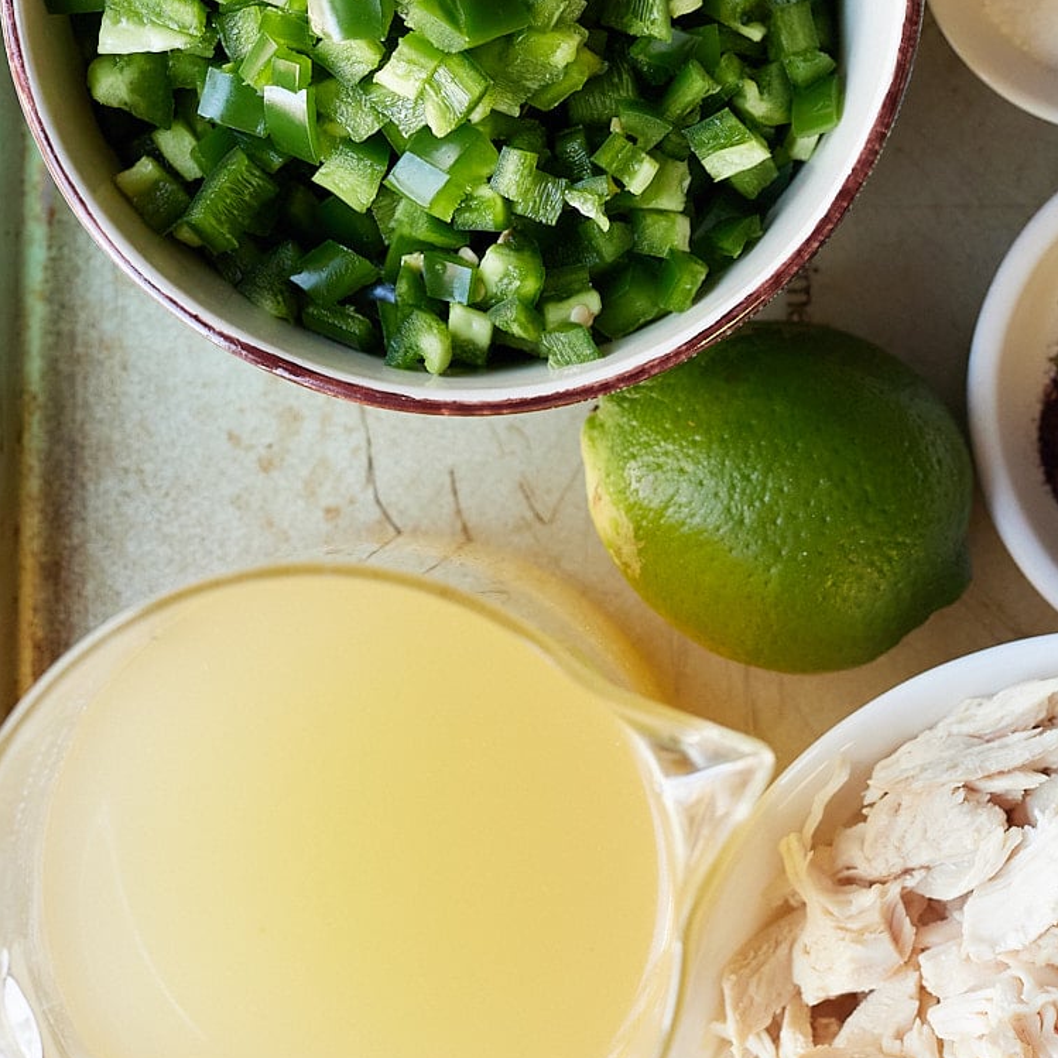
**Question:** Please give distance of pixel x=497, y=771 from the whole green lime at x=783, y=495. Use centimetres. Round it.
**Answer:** 7

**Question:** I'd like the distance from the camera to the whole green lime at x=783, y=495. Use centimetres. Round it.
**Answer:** 51

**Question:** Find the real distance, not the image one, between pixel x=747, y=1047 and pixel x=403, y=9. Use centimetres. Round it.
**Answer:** 17

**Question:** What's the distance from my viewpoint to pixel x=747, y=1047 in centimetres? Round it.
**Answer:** 50

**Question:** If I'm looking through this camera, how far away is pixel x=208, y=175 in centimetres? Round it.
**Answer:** 50

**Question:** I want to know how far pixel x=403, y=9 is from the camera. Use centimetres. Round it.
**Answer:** 48

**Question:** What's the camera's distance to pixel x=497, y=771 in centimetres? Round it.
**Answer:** 47

